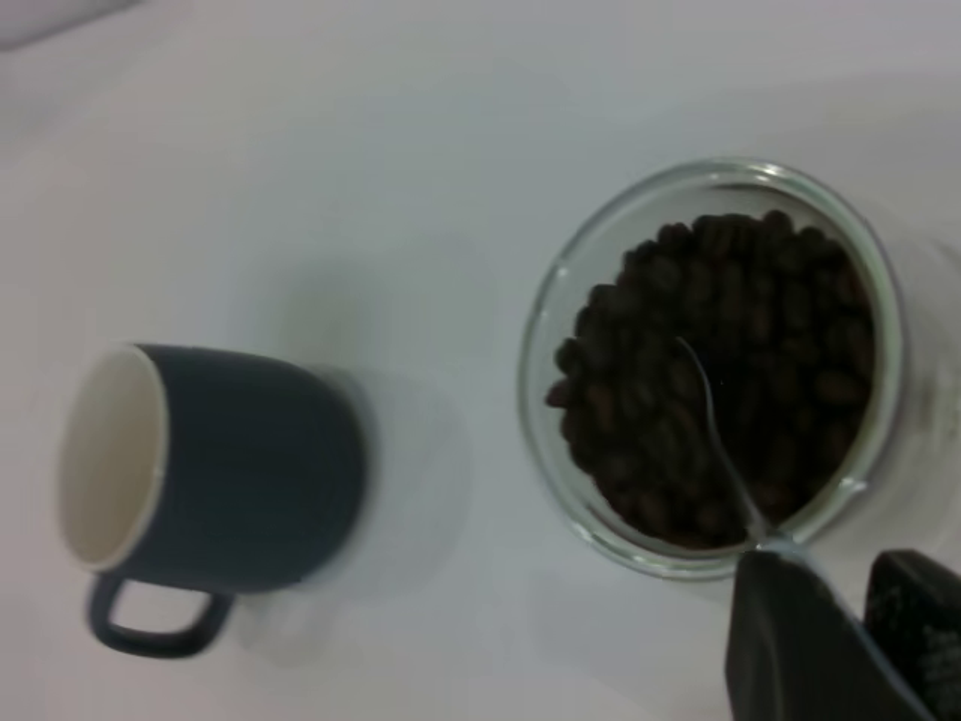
For my lab report, what is the width of the cup at (212, 473), in centimeters? No need to be exact.
=> 11
i need the depth for the cup at (212, 473)
(Unit: centimeters) No need to be exact.
=> 31
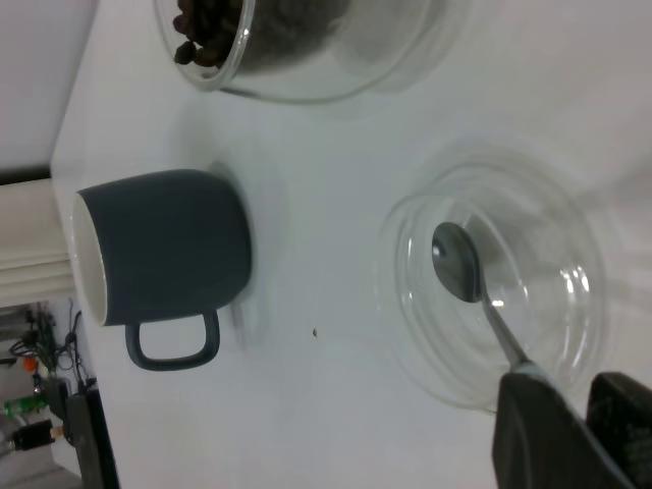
i need the depth for the cup at (161, 238)
(Unit: centimeters) No need to be exact.
=> 35
